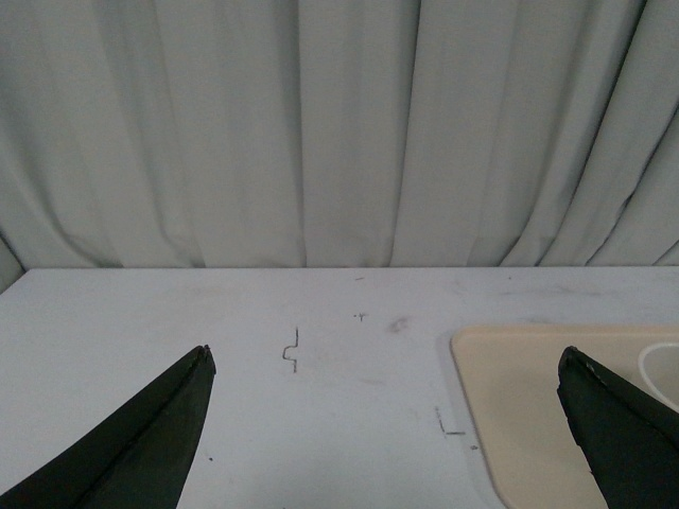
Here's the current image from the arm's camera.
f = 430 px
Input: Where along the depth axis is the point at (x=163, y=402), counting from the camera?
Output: 7.8 cm
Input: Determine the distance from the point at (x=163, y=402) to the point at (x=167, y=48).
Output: 44.6 cm
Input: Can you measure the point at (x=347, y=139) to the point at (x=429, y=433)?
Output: 32.2 cm
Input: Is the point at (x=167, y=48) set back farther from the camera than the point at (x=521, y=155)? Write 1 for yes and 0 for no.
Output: 0
